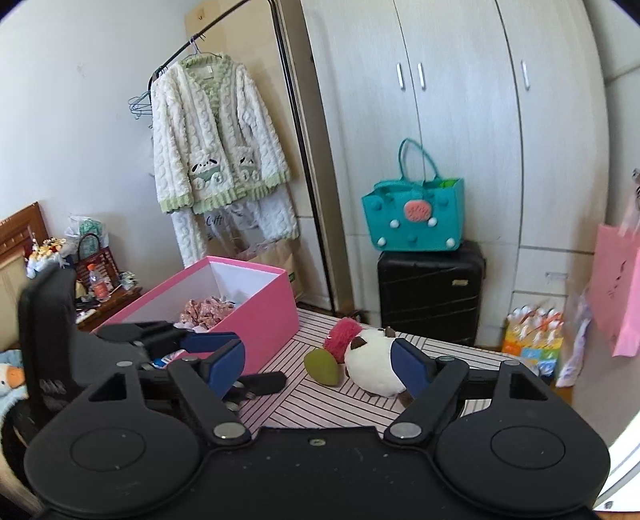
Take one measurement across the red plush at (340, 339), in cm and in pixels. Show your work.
True size: about 5.5 cm
Endpoints: (332, 354), (353, 319)
Size in the image = sqrt((353 - 332)^2 + (354 - 319)^2) = 41 px
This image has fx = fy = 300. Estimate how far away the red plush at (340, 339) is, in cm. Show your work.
Distance = focal length * true size / size in the image = 300 * 5.5 / 41 = 40.2 cm
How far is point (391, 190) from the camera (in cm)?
89.1
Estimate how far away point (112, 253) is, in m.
1.30
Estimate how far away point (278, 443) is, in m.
0.05
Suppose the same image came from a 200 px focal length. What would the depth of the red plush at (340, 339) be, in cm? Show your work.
Distance = focal length * true size / size in the image = 200 * 5.5 / 41 = 26.8 cm
